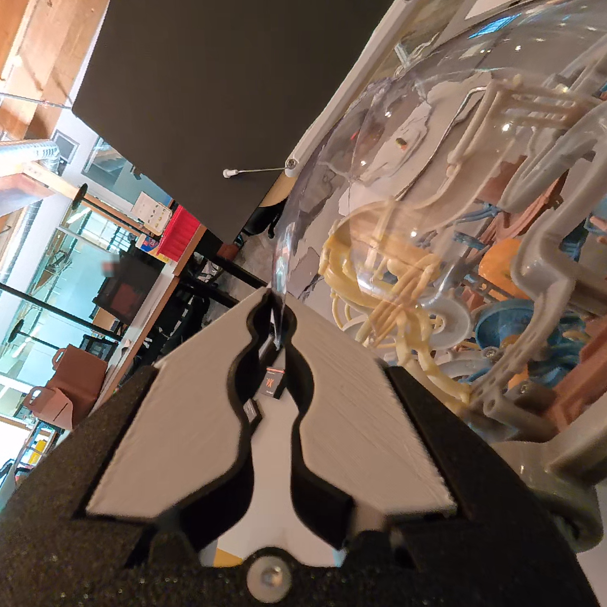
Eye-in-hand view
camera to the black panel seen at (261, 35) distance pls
approx. 0.455 metres
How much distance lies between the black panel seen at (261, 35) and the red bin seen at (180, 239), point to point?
approx. 1.447 metres
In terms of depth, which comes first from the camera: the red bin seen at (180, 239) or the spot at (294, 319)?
the spot at (294, 319)
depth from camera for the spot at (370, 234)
approx. 0.143 metres
